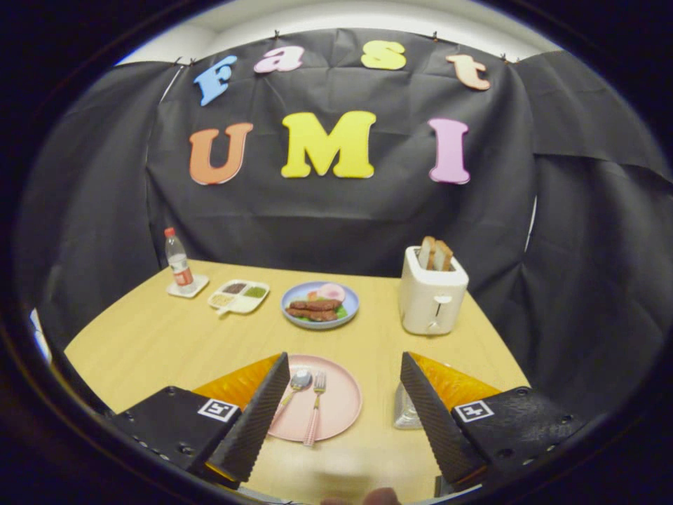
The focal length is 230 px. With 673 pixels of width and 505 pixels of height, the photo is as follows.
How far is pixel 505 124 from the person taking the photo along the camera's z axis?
0.58 metres

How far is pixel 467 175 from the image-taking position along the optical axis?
2.333ft

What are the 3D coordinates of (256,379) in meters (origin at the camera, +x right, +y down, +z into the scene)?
(-0.046, 0.079, 0.100)

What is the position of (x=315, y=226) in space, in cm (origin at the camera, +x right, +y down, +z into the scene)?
(-7.7, -11.1, 82.7)

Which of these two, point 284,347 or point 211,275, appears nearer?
point 284,347

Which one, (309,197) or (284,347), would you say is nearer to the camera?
(284,347)

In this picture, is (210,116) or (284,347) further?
(210,116)

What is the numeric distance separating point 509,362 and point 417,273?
32.2cm

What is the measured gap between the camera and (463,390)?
7.7 centimetres

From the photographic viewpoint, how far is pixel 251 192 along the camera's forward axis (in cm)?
80.5

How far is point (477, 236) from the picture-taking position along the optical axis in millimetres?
776

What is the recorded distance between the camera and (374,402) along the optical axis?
28.5cm

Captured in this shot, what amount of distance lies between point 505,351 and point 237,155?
1.13 metres

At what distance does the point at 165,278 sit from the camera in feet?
2.25

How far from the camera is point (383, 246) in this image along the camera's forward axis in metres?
0.83

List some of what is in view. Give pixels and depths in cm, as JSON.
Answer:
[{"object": "wooden table", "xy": [179, 337], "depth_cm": 39.9}, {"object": "toaster", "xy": [432, 294], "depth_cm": 41.0}]

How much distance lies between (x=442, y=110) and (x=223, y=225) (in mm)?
1040

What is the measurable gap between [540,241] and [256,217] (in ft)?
3.75
